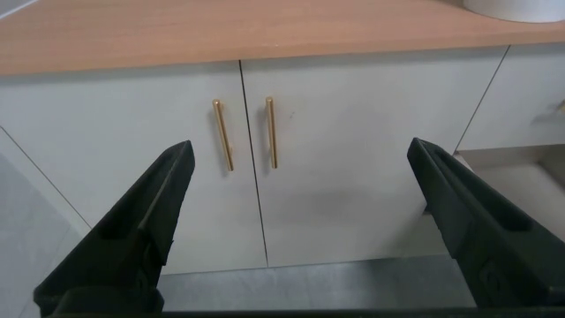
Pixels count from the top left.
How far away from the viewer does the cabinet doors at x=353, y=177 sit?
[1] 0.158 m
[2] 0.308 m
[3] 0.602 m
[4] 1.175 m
3
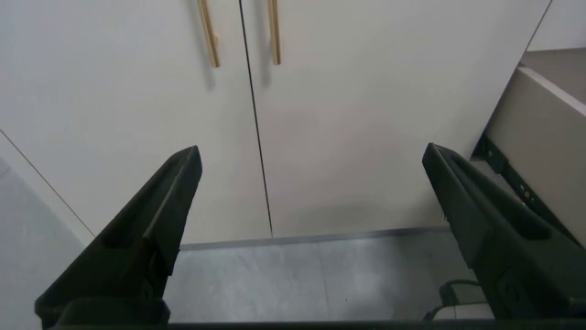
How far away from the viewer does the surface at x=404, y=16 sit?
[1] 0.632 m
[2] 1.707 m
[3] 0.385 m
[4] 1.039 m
3
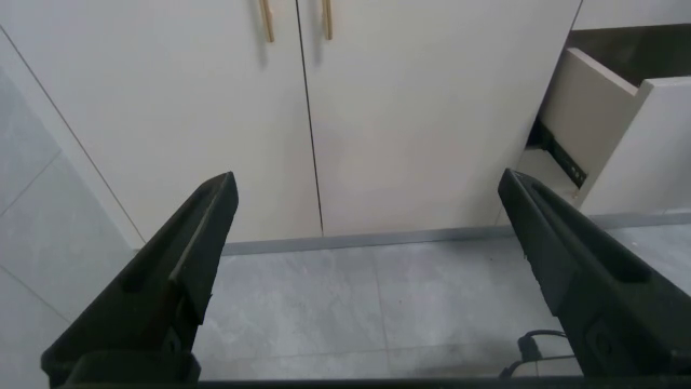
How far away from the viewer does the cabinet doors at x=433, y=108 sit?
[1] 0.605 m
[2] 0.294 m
1
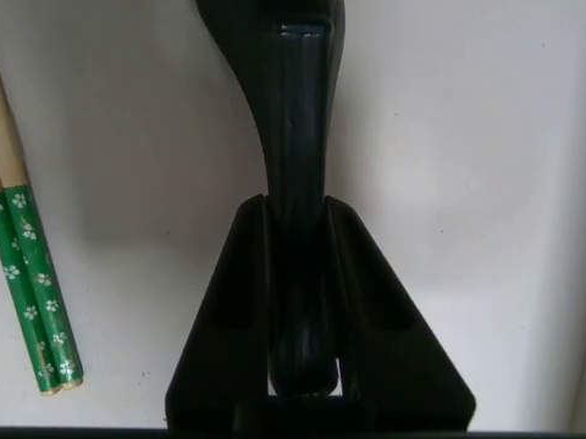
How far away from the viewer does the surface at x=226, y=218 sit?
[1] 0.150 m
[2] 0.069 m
1
